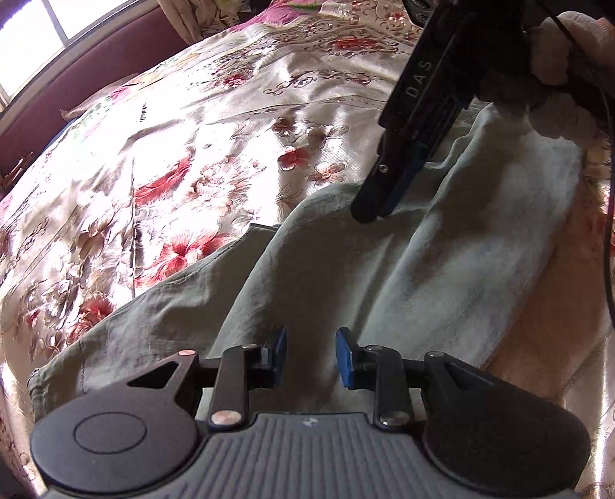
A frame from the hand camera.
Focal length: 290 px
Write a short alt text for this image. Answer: Rumpled grey fabric on a floral bedspread, seen from above a black gripper.
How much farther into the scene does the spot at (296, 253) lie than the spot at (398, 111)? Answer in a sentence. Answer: The spot at (296, 253) is farther by 56 millimetres.
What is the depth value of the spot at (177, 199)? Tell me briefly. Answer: Maybe 296 millimetres.
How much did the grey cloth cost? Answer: The photo can't show what the grey cloth cost.
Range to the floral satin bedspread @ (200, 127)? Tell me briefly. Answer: 377 millimetres.
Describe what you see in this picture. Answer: A crumpled grey cloth lies on a shiny pale bedspread printed with red and pink flowers, with a black gripper at the bottom of the view and another black device reaching in from the upper right.
